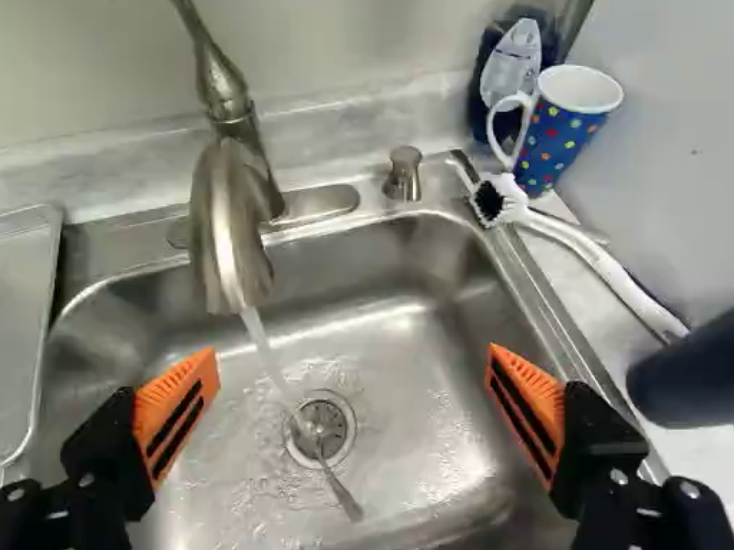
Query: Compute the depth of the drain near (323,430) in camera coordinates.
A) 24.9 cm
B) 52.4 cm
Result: B
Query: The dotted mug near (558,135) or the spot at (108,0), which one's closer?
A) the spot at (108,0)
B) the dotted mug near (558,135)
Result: A
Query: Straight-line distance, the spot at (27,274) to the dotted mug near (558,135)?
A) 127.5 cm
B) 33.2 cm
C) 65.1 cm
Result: C
